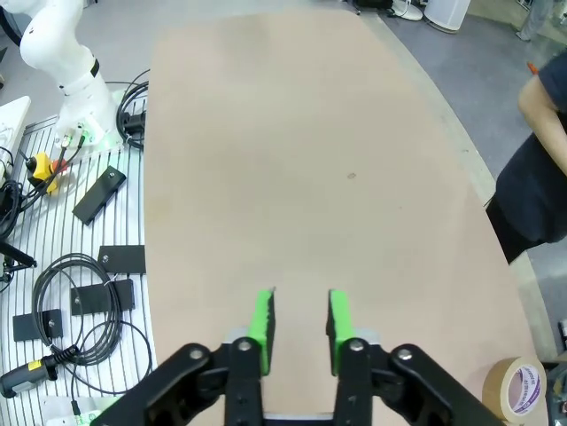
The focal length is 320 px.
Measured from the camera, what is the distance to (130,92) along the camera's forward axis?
2.473ft

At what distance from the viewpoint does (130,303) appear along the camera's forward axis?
0.553 metres

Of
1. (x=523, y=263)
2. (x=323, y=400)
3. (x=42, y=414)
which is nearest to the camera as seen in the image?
(x=323, y=400)

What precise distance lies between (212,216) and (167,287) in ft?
0.431

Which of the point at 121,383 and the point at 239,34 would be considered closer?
the point at 121,383

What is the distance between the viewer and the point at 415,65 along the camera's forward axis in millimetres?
2078

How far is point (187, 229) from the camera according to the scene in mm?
478

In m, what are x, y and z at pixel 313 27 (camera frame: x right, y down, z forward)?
(0.079, -0.515, 0.739)

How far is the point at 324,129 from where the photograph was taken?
0.573 m

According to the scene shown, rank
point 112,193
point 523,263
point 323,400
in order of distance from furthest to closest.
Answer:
point 523,263
point 112,193
point 323,400

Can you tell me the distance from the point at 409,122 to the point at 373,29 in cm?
223.9

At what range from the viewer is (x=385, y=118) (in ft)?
1.952

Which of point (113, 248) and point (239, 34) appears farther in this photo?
point (239, 34)

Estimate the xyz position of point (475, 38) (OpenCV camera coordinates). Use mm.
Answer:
(1965, -1859, 2433)

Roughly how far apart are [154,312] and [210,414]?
0.539 feet

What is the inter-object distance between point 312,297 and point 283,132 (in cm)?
30.1

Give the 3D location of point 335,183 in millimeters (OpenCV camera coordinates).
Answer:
(86, -62, 521)

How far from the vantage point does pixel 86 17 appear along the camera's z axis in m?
2.378

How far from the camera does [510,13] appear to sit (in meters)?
3.054

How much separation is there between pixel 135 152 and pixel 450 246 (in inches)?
28.53

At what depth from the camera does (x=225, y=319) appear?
42.1 centimetres

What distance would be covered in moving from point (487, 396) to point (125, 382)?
625 millimetres

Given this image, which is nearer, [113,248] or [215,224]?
[215,224]
